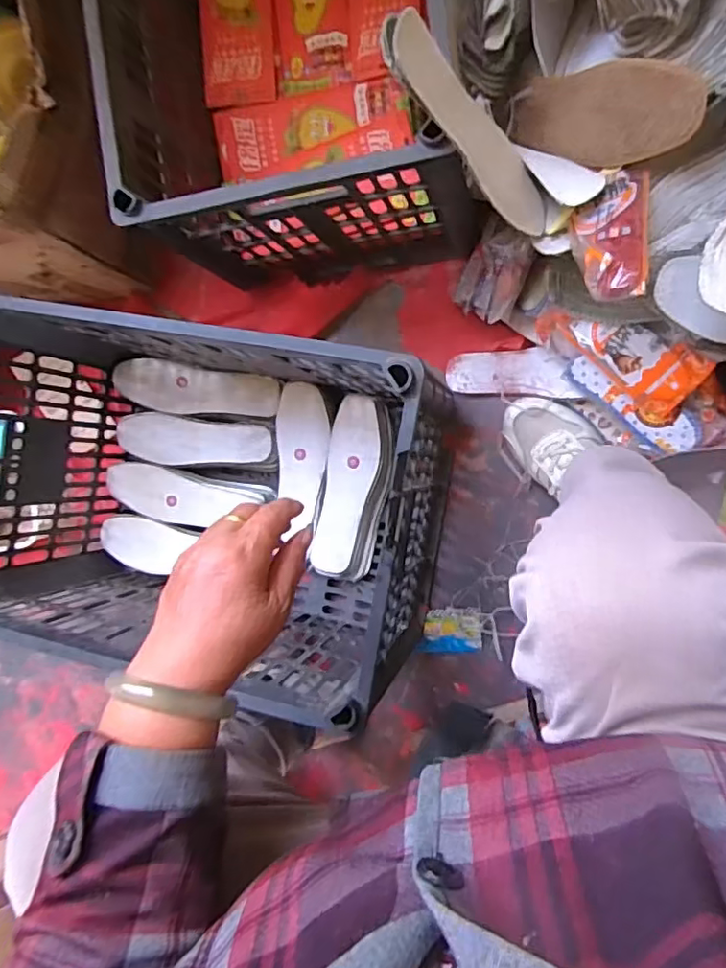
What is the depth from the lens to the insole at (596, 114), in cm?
54.6
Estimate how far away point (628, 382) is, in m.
0.646
